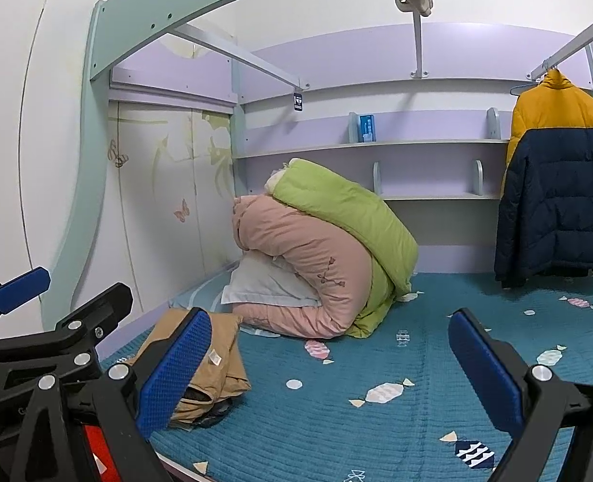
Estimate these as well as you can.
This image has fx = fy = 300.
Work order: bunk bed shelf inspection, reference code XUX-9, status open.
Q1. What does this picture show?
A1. A gripper is held over a bed with a teal patterned cover, with a heap of pink and green bedding, a folded tan garment, shelves behind and a jacket hanging on the right.

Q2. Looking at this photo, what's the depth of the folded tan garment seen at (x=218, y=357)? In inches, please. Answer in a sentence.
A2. I'd estimate 24.3 inches.

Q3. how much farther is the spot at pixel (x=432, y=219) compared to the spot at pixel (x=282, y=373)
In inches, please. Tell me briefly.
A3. Around 19.5 inches deeper.

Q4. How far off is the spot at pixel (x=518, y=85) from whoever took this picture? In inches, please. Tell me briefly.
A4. Around 36.7 inches.

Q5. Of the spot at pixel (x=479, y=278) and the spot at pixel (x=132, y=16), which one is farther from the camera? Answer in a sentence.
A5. The spot at pixel (x=479, y=278) is further away.

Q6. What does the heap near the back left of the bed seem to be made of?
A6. Soft, padded fabric

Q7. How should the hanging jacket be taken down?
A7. Lift its hanger off the rail.

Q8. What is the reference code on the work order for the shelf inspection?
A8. XUX-9

